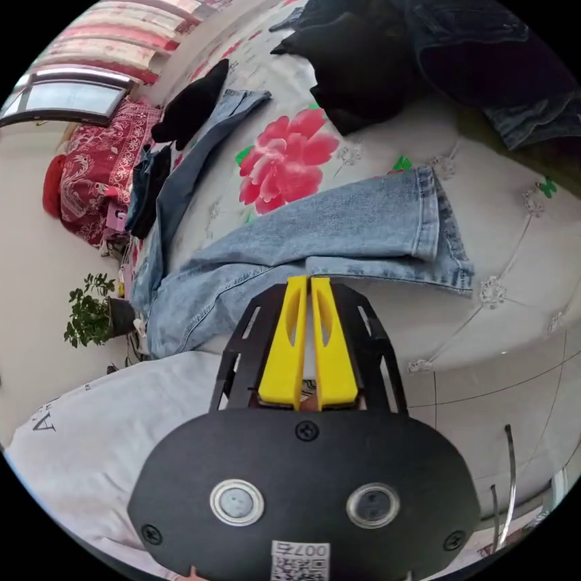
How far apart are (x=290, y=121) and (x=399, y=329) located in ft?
1.517

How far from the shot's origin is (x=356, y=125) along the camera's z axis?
9.32 inches

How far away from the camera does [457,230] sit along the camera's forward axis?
17.9 cm

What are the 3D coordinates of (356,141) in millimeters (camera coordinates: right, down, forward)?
(110, -249, 251)

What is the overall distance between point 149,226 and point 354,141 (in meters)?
1.111

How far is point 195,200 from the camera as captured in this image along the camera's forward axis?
1.830 feet

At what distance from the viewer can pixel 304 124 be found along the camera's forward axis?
1.005 feet

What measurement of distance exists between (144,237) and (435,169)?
1.346 m

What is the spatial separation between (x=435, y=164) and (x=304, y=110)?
30.1 cm

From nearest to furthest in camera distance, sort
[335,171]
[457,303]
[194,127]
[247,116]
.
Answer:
[457,303]
[335,171]
[247,116]
[194,127]

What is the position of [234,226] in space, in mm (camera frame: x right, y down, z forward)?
(-135, -151, 431)

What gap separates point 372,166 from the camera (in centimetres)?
24.3

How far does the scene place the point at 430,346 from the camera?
0.700 feet

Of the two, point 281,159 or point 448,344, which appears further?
point 281,159

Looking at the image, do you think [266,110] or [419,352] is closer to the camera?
[419,352]

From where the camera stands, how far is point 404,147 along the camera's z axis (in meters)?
0.209

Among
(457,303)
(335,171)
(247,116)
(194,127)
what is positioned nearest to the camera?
(457,303)

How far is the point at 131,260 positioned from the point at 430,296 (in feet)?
5.975

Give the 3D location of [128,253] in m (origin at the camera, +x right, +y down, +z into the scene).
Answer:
(-1.391, -0.300, 1.283)

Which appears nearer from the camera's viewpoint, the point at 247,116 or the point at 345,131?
the point at 345,131

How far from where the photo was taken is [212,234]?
1.604 ft

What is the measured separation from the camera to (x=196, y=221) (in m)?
0.550

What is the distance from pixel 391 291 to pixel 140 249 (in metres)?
1.424
